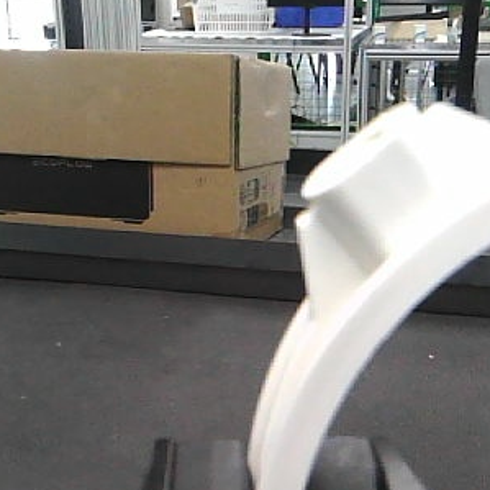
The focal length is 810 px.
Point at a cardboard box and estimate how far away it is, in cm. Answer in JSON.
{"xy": [97, 140], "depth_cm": 98.6}
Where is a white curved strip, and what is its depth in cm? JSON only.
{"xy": [413, 231], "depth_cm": 8.9}
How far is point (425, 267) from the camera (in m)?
0.089
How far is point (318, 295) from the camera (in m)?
0.099
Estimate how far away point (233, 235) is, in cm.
98.7
